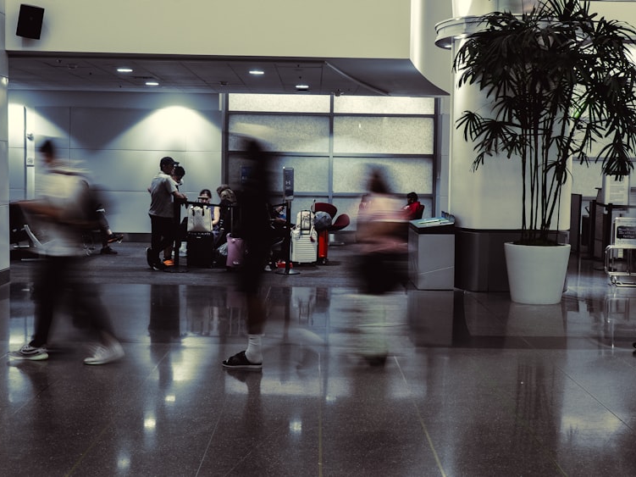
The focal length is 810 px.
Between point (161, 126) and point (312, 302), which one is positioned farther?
point (161, 126)

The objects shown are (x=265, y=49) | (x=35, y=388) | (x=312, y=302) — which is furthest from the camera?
(x=265, y=49)

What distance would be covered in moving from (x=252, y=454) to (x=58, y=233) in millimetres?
2715

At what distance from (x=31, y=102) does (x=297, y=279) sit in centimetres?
840

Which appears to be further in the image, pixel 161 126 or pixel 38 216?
pixel 161 126

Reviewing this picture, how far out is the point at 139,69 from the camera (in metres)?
12.4

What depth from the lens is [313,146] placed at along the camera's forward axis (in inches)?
679

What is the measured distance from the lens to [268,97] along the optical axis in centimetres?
1704

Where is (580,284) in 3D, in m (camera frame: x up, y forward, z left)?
(-0.60, 10.55, -3.45)

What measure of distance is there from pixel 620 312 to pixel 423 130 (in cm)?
955

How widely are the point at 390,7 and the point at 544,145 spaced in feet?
10.1

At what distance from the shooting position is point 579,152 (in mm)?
8775

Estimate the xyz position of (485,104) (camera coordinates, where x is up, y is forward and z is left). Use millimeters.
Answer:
(1588, 9560, -1990)

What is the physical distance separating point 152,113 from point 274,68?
4991 mm

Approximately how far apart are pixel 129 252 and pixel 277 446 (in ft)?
35.0

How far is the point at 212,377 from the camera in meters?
5.38

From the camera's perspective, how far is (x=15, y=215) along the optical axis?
549 inches

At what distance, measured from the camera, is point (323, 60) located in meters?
11.1

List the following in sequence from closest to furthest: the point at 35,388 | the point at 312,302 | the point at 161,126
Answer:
the point at 35,388
the point at 312,302
the point at 161,126

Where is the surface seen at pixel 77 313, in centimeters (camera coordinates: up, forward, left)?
(-58, 630, 185)

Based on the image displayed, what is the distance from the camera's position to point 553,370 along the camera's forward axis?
5693mm

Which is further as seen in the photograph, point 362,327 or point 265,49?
point 265,49

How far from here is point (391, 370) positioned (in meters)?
5.63
